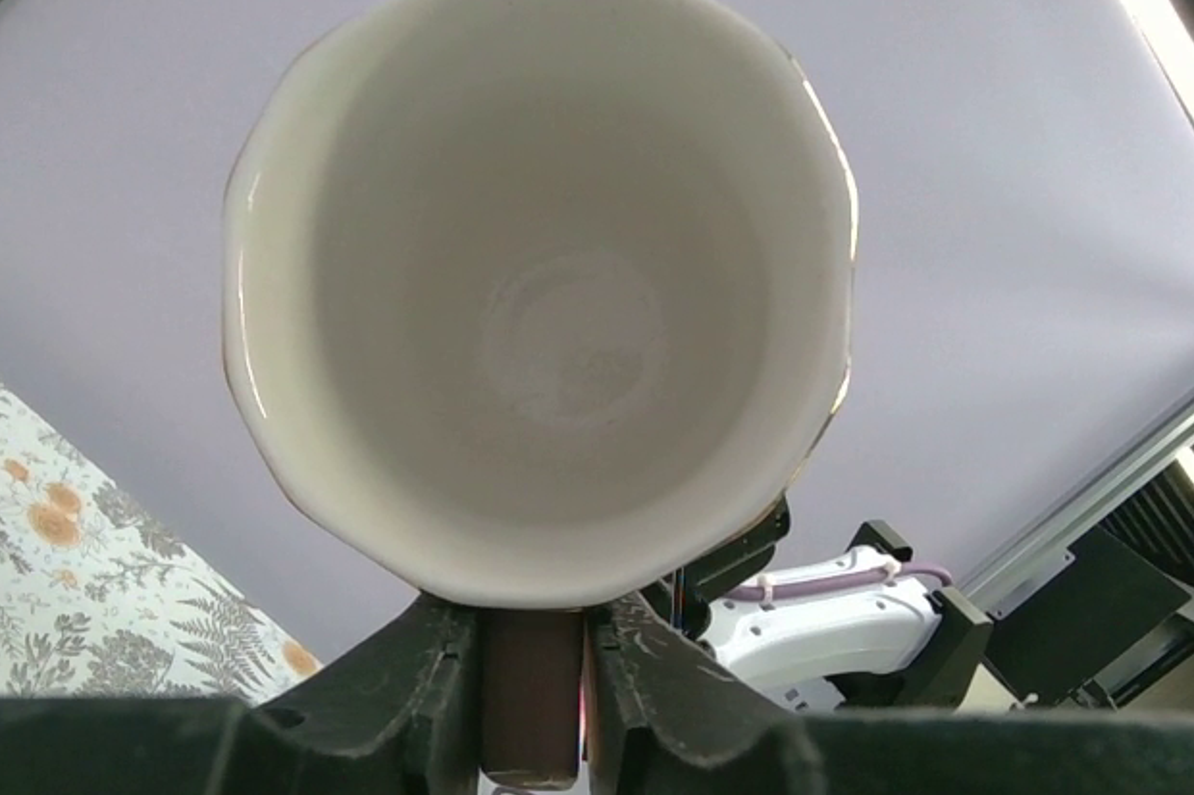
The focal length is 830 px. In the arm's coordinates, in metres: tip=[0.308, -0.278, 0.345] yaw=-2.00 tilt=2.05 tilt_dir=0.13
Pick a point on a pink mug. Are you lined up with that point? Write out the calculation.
Pink mug: pixel (540, 280)
Going straight down, the gripper lands: below the image
Error right in the image ~ -0.034 m
Error up in the image ~ -0.010 m (as if seen from straight overhead; perspective puts the point's pixel above the landing spot)
Image right, in the arm's axes = (cos(yaw), sin(yaw)) = (cos(-2.00), sin(-2.00)) = (-0.416, -0.909)
Image up, in the arm's axes = (-sin(yaw), cos(yaw)) = (0.909, -0.416)
Move = error right * image right + error up * image up = -0.034 * (-0.416, -0.909) + (-0.010) * (0.909, -0.416) = (0.005, 0.035) m
Target = tip + move = (0.308, -0.278) + (0.005, 0.035) = (0.313, -0.243) m
Length of the move = sqrt(0.005**2 + 0.035**2) = 0.035 m
Lined up (within 0.02 m)? 0.035 >= 0.02, so no
